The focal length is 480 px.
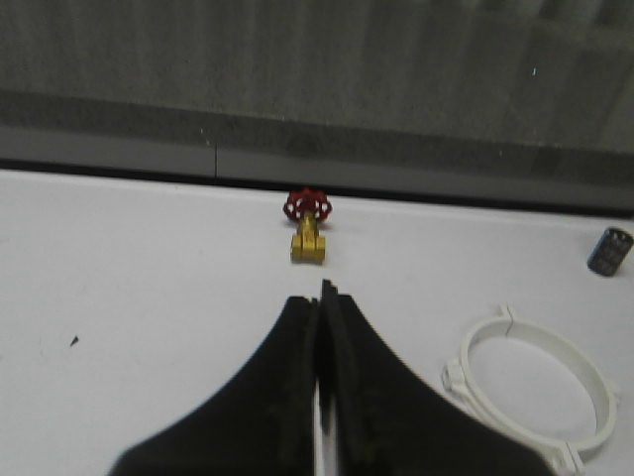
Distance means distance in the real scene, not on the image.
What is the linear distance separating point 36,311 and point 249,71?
0.963 feet

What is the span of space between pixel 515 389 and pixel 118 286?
0.350m

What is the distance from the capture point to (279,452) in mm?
60

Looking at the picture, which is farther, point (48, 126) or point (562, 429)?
point (48, 126)

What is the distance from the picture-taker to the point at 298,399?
75 millimetres

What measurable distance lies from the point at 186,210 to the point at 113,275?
0.380ft

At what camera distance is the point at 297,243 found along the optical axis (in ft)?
1.577

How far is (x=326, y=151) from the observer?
0.558 metres

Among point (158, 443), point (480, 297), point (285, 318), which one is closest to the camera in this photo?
point (158, 443)

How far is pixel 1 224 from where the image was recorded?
18.82 inches

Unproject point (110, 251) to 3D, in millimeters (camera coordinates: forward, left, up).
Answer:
(468, 199, -34)

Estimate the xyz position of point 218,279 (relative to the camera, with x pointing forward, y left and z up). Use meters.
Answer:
(0.456, 0.093, -0.059)

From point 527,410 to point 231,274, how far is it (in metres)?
0.277

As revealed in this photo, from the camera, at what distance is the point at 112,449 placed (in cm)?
31.9

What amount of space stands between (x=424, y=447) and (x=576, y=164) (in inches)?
23.53

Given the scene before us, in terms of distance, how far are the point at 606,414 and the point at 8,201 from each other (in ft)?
1.911

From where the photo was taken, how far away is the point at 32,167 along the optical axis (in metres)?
0.560

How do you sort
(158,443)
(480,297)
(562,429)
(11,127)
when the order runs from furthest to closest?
(11,127) > (480,297) > (562,429) > (158,443)

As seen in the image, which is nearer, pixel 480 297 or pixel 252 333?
pixel 252 333

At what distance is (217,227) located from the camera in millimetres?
518

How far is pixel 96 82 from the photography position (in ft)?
1.637

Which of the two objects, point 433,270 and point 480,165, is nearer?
point 433,270

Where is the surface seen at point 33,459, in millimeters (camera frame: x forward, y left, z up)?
(307, 179, -153)
